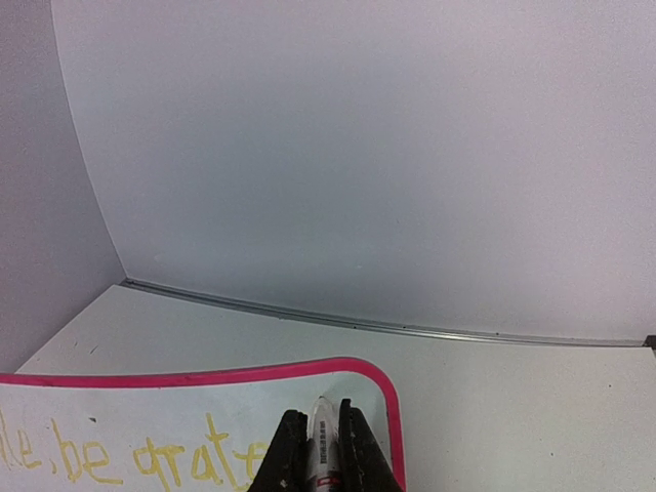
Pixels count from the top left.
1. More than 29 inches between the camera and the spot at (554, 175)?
no
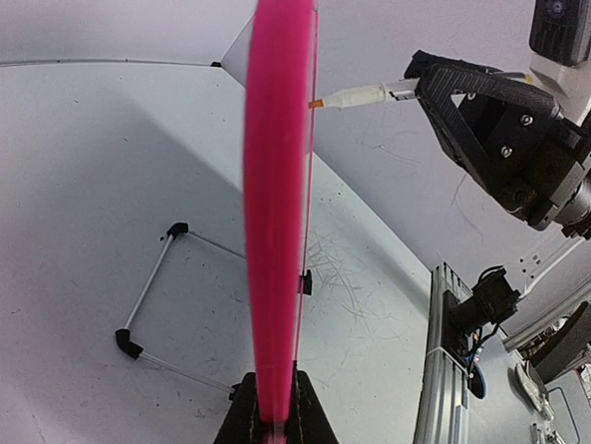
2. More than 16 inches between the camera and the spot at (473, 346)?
yes
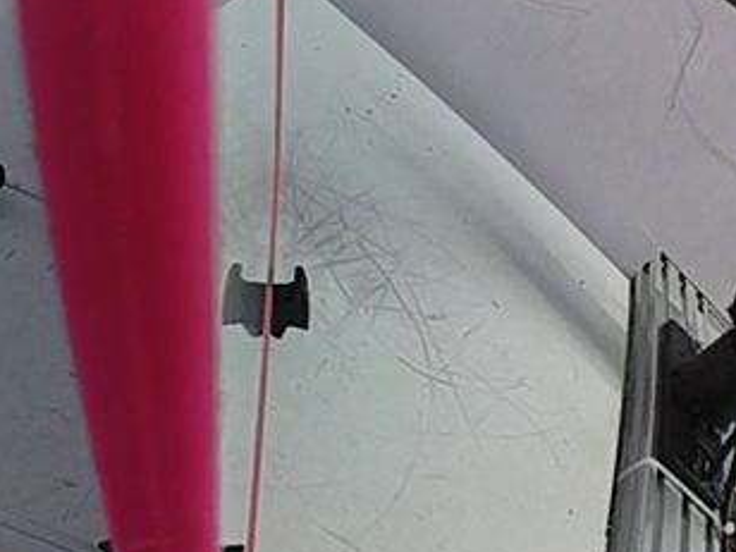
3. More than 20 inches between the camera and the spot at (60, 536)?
no
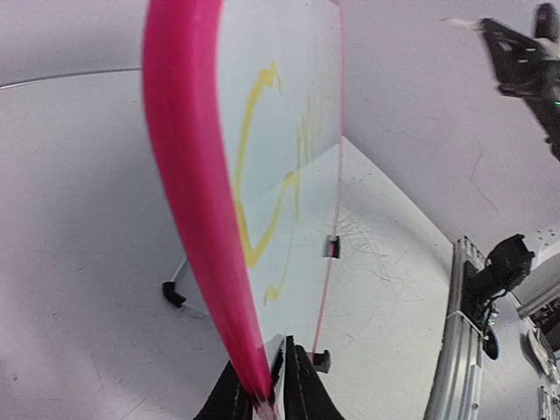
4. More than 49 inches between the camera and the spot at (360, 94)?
no
